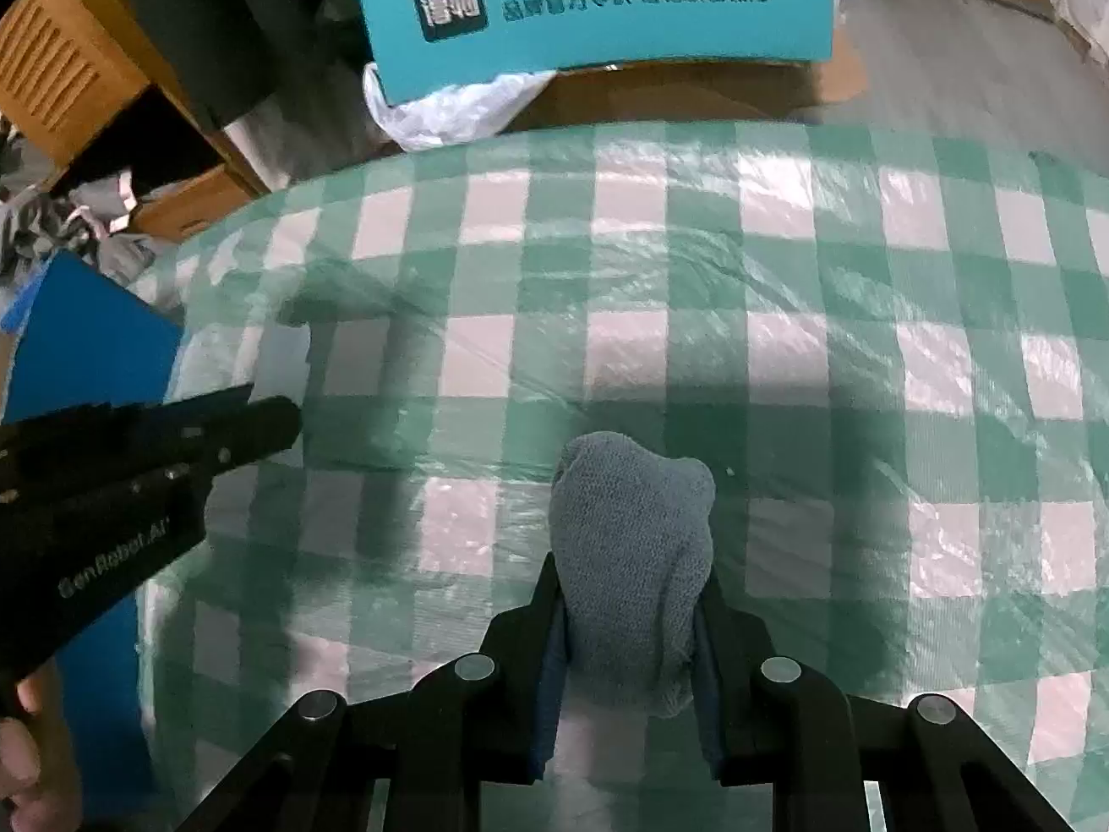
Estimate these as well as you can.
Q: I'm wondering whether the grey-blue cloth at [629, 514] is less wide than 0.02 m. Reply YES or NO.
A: NO
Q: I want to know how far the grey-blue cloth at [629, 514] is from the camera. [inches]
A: About 4.1 in
